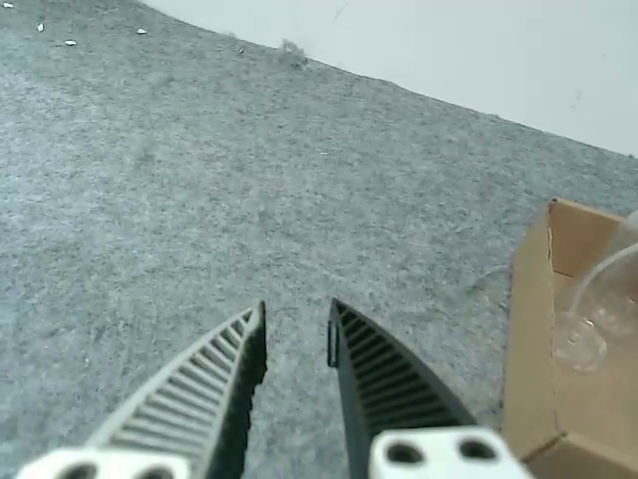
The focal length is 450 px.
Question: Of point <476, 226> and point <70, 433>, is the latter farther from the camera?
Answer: No

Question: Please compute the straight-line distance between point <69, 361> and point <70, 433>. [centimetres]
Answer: Roughly 3 cm

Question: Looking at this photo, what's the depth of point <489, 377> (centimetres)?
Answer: Roughly 22 cm

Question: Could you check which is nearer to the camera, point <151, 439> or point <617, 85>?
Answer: Point <151, 439>

